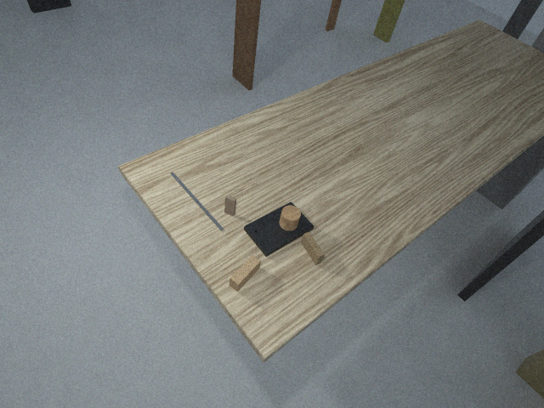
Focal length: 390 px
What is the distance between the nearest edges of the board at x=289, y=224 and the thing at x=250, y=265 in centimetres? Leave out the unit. 3.6
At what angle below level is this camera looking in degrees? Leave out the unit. 51
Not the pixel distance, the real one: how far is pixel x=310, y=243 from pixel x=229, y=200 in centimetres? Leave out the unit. 22.9
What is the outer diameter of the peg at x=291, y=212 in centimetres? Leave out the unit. 4.8
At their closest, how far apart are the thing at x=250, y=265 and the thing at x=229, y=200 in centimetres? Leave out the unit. 14.3
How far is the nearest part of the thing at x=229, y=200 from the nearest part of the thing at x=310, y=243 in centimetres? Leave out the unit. 18.7
